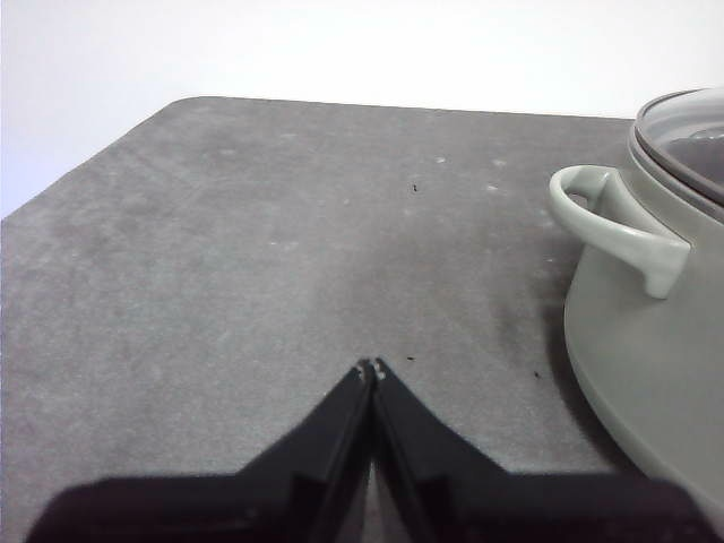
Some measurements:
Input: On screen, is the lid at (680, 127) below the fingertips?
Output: no
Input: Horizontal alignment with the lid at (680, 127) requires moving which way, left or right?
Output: right
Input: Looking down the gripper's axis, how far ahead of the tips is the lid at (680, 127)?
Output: 171 mm
